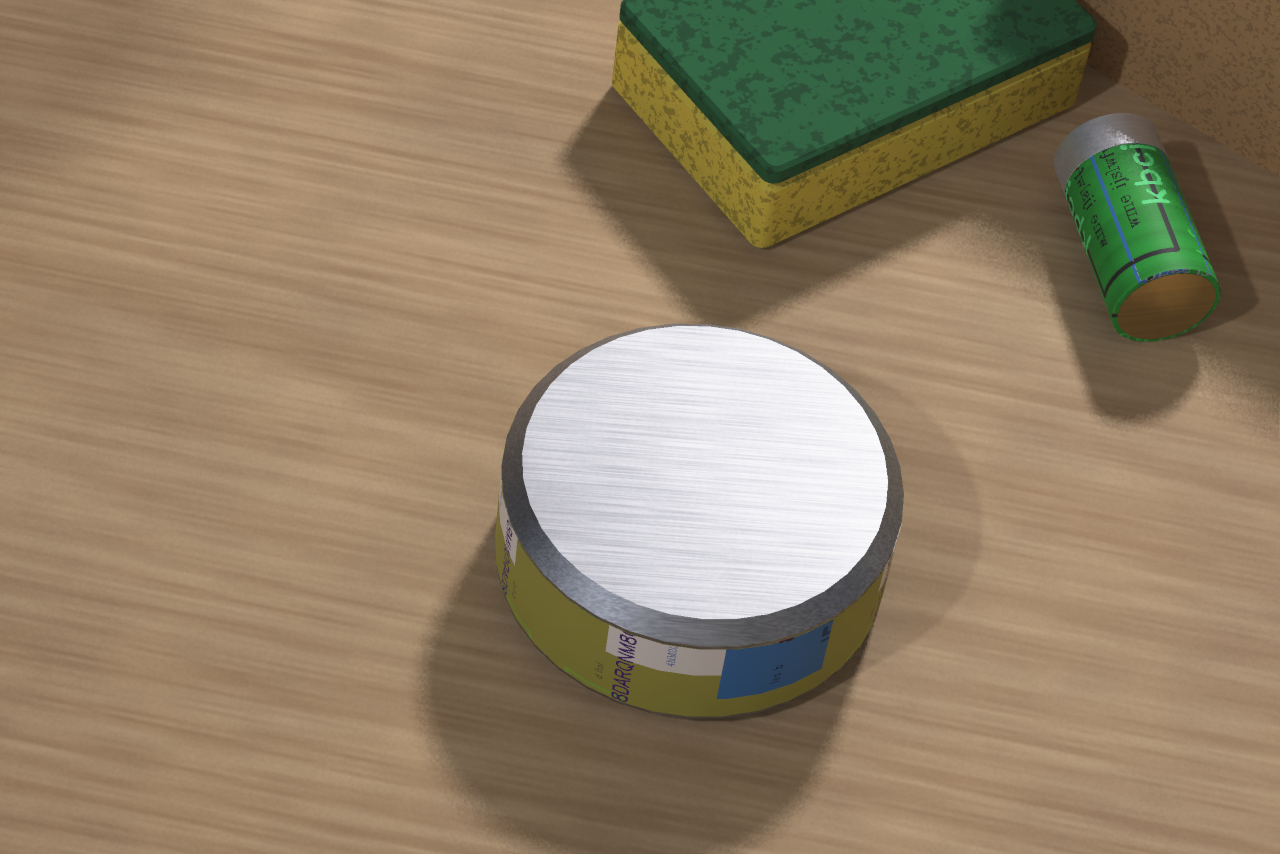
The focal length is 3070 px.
If I'm looking through this camera, how far away is the battery located at <1136, 227> (cm)? Answer: It's roughly 70.9 cm from the lens.
Find the distance between the sponge located at <839, 92> and the camera. I need it in cm. Answer: Close to 72.1 cm.
I want to know how far the point at <475, 709> is from the camera. I need it in cm. Answer: Maybe 64.2 cm.
